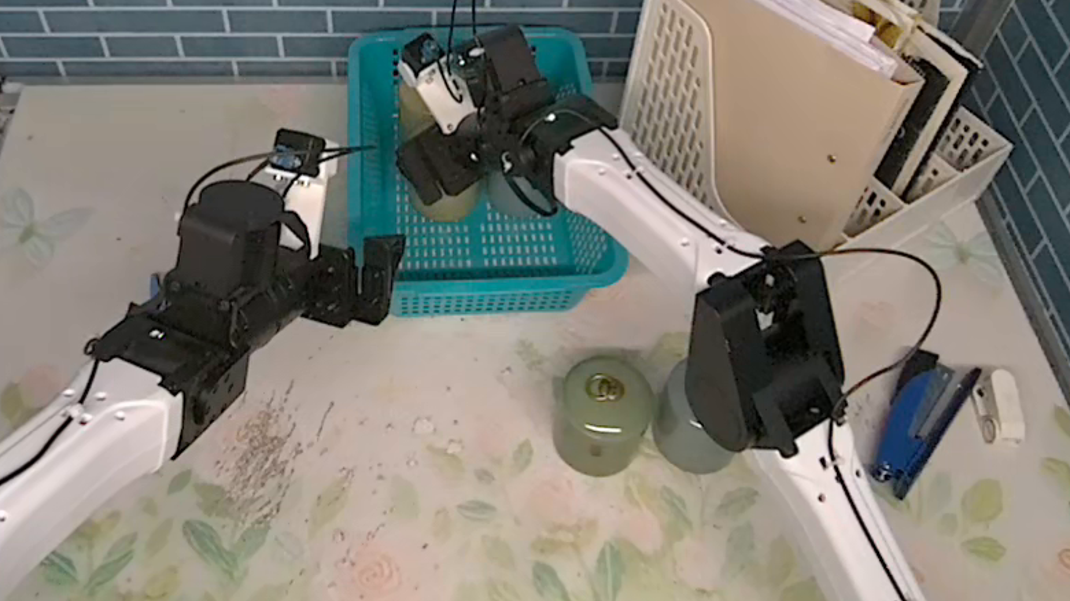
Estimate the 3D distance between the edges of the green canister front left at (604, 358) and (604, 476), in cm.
11.3
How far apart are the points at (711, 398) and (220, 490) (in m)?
0.46
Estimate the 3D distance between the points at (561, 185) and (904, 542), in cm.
34.3
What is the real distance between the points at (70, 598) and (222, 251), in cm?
41.4
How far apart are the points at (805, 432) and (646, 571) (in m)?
0.26
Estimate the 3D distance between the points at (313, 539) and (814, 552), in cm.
41.7
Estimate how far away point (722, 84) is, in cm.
93.9
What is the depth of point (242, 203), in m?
0.67
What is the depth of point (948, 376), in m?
0.97
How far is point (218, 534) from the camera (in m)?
0.89
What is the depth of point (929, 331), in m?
0.67
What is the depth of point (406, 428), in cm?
95.0
